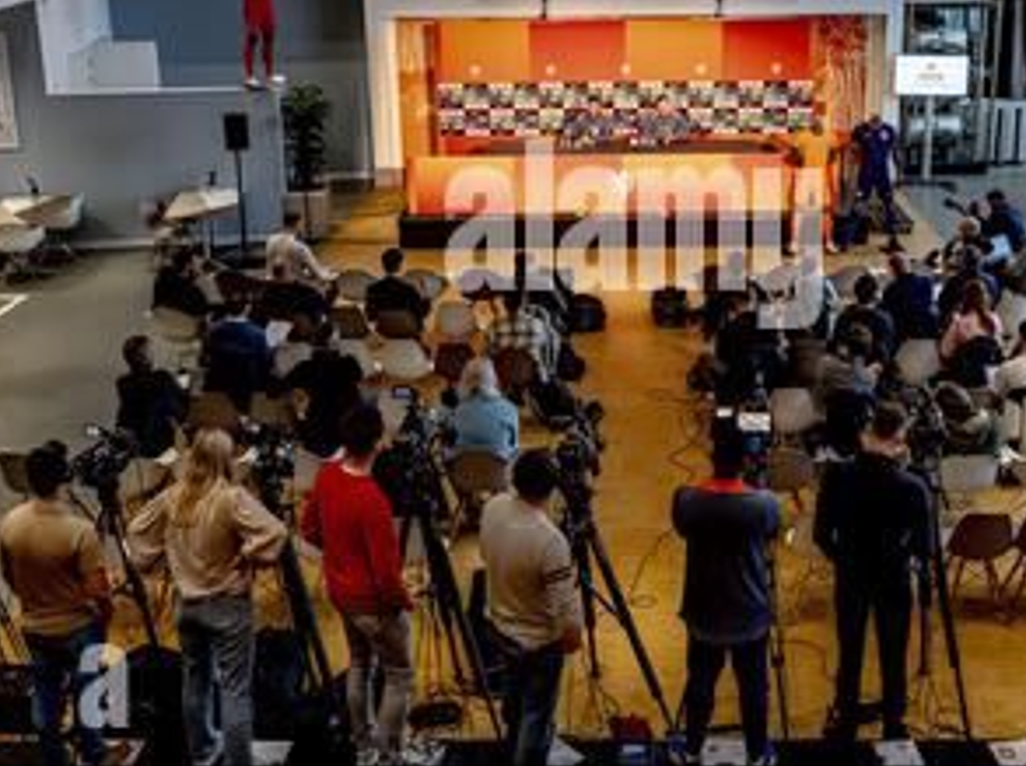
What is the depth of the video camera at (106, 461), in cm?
605.1
